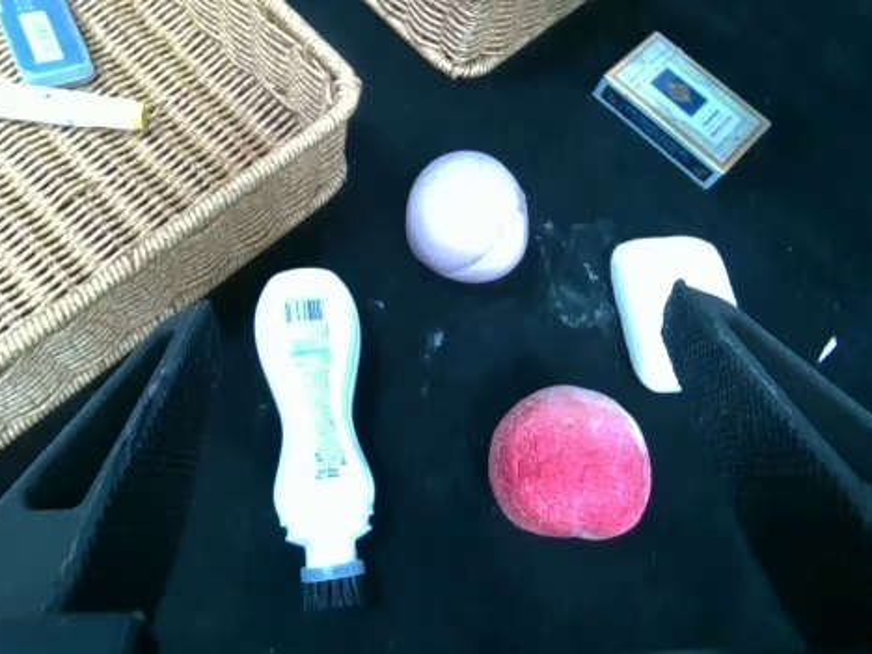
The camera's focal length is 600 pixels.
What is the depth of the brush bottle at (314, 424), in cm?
26.3
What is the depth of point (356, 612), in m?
0.265
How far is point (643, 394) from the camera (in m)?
0.324
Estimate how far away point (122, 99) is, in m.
0.312
